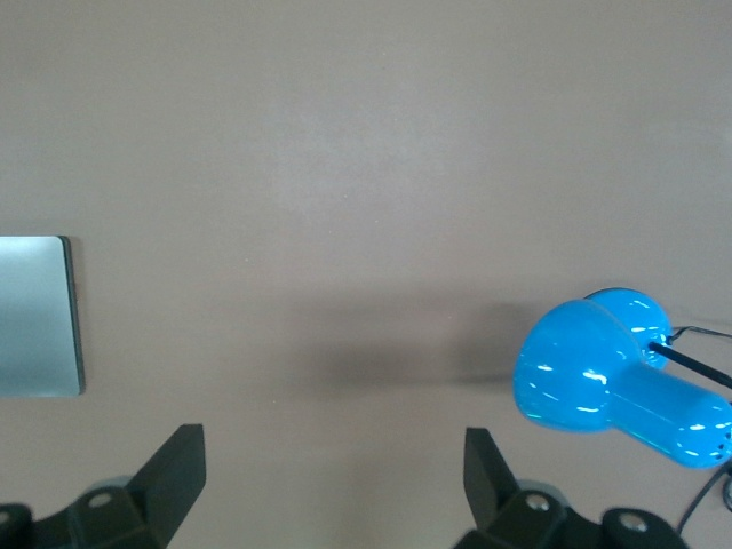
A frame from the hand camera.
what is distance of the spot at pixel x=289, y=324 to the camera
About 57.3 centimetres from the camera.
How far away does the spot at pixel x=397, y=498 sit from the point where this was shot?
Estimated at 60.6 centimetres.
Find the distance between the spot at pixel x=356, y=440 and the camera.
I'd estimate 59.5 centimetres.
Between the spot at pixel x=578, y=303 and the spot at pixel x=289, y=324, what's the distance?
34.5 centimetres or so.
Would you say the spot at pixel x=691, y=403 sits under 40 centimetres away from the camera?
Yes.
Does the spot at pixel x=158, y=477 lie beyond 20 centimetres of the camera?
No.
